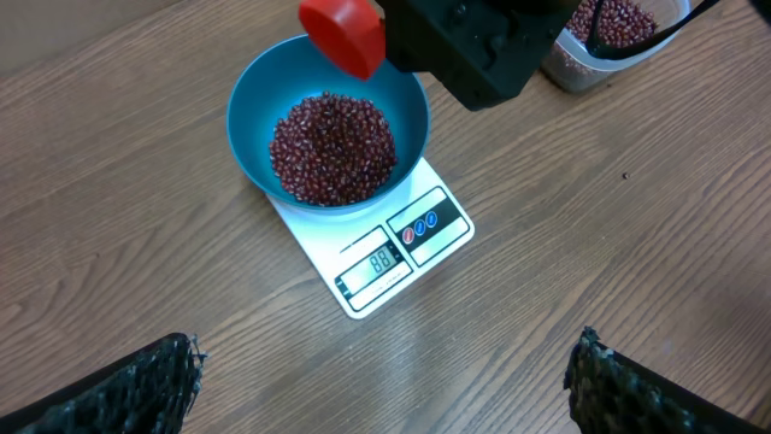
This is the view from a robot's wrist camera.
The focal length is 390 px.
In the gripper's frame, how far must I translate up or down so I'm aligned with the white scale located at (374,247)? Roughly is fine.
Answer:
Go 12 cm down.
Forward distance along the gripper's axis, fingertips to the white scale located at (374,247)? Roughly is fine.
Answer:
Around 25 cm forward.
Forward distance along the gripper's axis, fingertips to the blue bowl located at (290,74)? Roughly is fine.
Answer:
Around 32 cm forward.
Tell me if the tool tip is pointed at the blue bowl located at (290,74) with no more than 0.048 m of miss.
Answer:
no
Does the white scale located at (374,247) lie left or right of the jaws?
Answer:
My answer: left.
